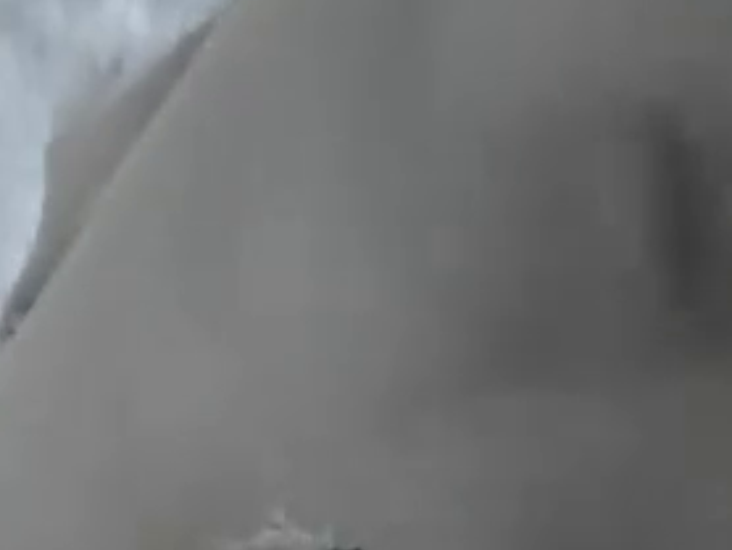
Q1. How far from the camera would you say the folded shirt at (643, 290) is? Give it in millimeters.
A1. 189mm

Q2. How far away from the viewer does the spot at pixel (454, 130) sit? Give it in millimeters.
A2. 194mm

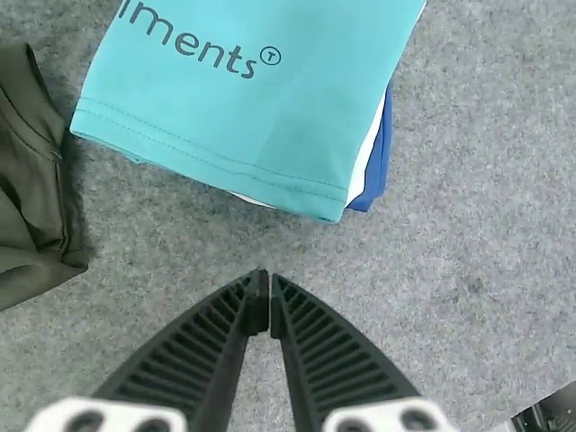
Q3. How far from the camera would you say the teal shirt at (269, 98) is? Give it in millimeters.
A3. 213mm

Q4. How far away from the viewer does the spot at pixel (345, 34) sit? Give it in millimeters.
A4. 217mm

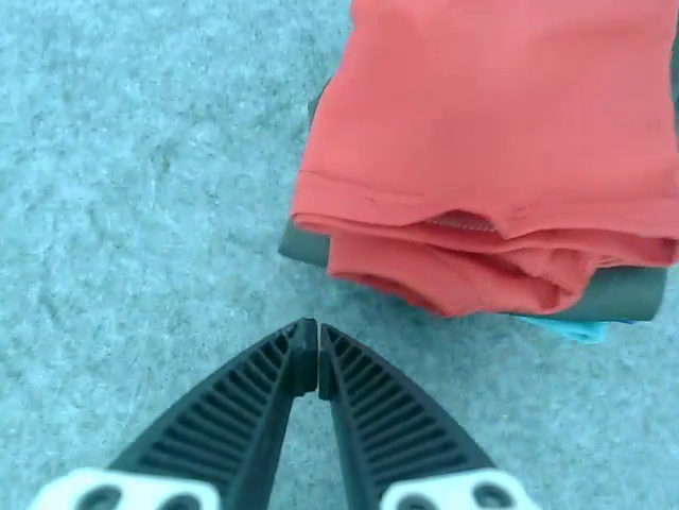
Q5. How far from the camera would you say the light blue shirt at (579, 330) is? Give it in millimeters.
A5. 196mm

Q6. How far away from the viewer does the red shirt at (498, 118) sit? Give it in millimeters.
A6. 144mm

